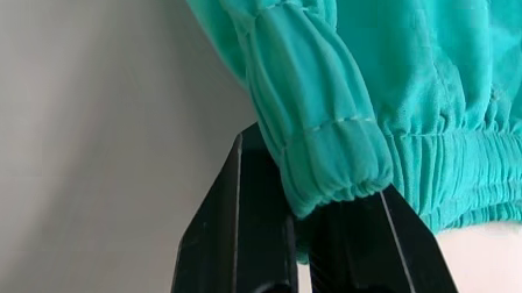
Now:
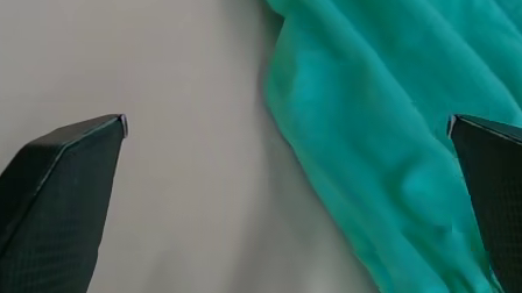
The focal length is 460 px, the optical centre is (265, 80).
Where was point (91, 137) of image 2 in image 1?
on the gripper
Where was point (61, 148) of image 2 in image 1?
on the gripper
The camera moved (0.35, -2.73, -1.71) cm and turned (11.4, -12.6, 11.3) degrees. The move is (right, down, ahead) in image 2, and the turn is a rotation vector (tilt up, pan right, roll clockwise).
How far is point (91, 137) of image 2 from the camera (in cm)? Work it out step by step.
Match in image 1: it moves with the camera, so can't triangulate
Depth ≈ 8.3 cm
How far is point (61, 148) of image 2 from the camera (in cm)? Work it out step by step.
Match in image 1: it moves with the camera, so can't triangulate
Depth ≈ 7.3 cm
